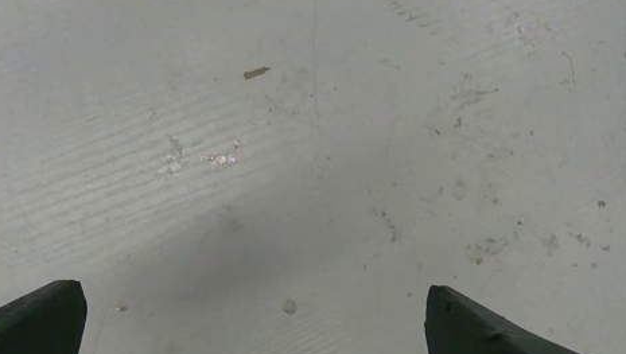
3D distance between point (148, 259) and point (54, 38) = 10.7 cm
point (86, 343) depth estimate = 25.3 cm
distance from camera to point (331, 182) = 27.8 cm
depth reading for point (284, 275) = 27.1 cm
